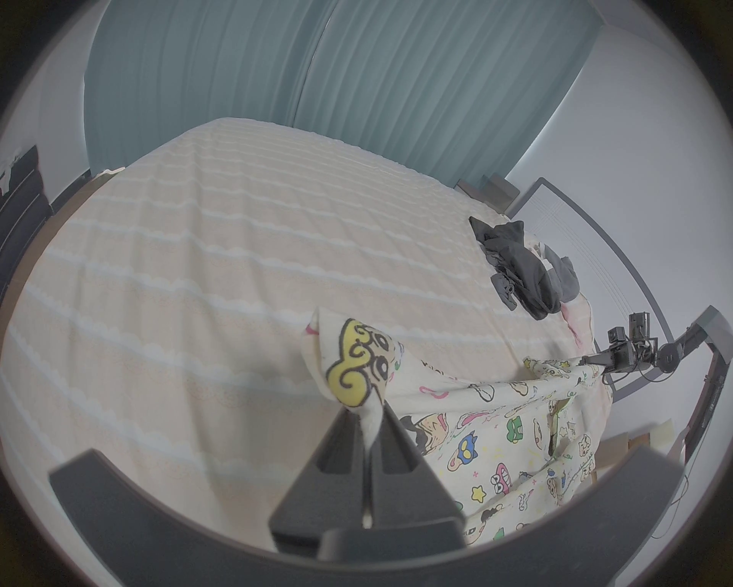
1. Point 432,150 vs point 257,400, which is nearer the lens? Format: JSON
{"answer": "point 257,400"}
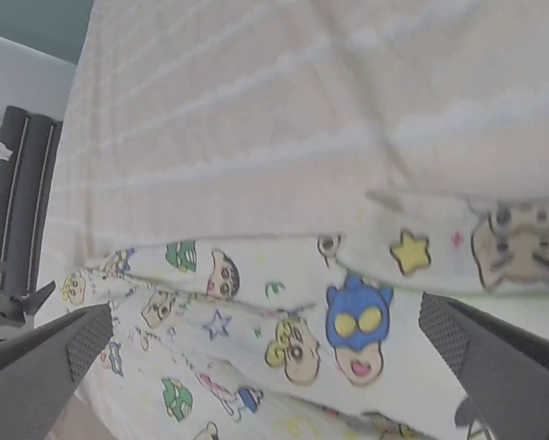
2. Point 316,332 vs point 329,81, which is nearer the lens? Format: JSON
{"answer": "point 316,332"}
